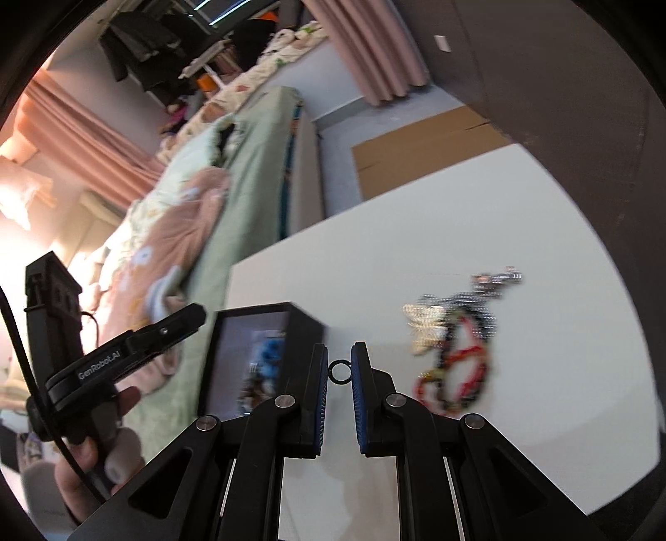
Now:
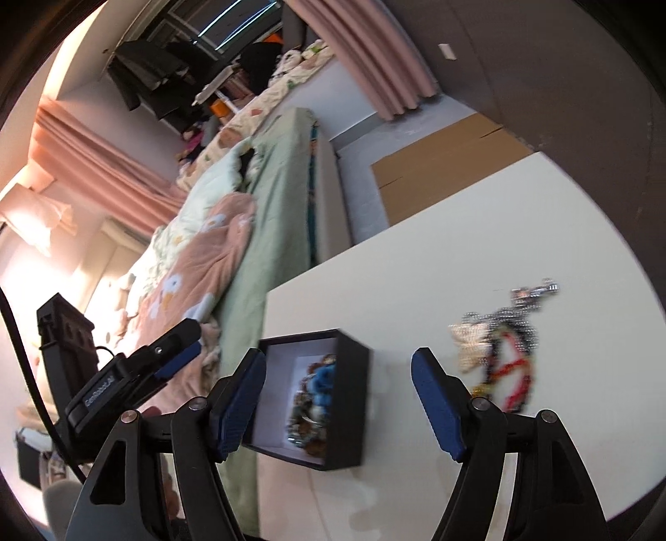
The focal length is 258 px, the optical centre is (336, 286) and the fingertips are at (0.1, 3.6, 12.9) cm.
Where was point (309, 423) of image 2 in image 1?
[260, 396]
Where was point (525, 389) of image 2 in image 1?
[480, 378]
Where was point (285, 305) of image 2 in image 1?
[248, 279]
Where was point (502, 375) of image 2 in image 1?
[457, 361]
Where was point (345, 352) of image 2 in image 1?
[295, 327]
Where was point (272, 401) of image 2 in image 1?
[226, 372]
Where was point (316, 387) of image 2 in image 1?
[264, 358]
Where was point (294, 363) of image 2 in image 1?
[247, 336]
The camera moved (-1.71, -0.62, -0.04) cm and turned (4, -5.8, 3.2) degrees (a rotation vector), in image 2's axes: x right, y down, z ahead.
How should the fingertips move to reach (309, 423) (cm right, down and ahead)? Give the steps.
In image 1: (260, 396)
Lens distortion: too large to triangulate
Depth by eye ≈ 21.2 cm
Right of the camera ≈ -2.6 cm
Down from the camera ≈ 12.5 cm
From the fingertips = (right, down, depth) - fingertips = (-2.6, 12.5, 21.2) - (0.1, 3.6, 12.9) = (-2.7, 8.9, 8.3) cm
Would the fingertips close on that exact spot? no
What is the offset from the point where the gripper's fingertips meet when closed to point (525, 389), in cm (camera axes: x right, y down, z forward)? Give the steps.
In image 1: (480, 378)
Lens distortion: too large to triangulate
Depth by eye ≈ 14.0 cm
Right of the camera ≈ 13.9 cm
Down from the camera ≈ 7.6 cm
From the fingertips = (right, down, depth) - fingertips = (13.9, 7.6, 14.0) - (0.1, 3.6, 12.9) = (13.8, 4.0, 1.1) cm
Would the fingertips close on that exact spot? no
